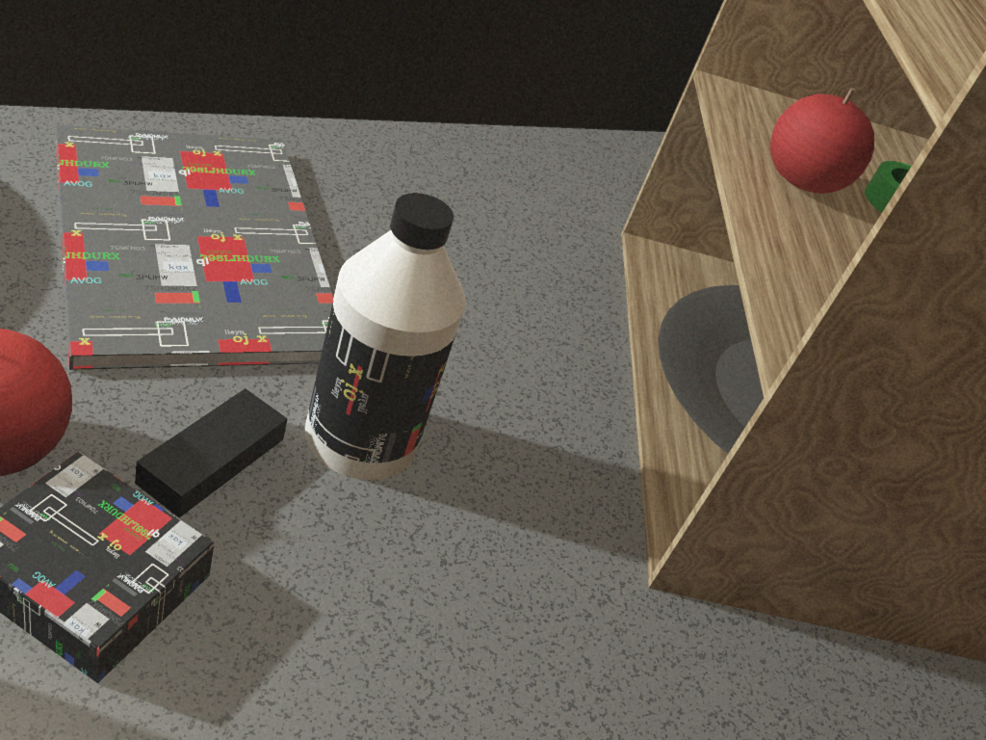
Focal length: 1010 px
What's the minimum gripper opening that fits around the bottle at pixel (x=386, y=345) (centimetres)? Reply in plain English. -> To fit around the bottle at pixel (x=386, y=345), the fingers should spread 6.6 centimetres.
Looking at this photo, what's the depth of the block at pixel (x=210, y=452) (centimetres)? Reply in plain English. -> Judging by eye, the block at pixel (x=210, y=452) is 54.8 centimetres from the camera.
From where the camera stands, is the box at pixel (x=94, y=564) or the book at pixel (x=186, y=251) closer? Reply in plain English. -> In this photo, of the box at pixel (x=94, y=564) and the book at pixel (x=186, y=251), the one closer to the camera is the box.
